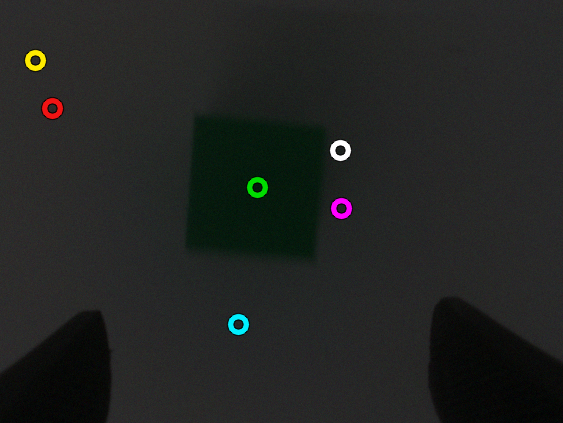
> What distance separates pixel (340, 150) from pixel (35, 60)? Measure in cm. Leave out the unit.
14.8
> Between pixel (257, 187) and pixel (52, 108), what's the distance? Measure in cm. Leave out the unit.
11.7
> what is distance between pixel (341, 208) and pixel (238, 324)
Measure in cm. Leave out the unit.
7.5
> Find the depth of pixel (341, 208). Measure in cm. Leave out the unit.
25.5
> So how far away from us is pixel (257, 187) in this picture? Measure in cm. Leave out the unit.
19.2
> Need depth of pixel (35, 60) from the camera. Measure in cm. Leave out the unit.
24.2
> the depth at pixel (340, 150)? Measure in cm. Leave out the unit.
25.3
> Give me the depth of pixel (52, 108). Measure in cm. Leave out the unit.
24.3
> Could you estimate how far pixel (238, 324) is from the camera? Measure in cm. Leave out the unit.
25.5
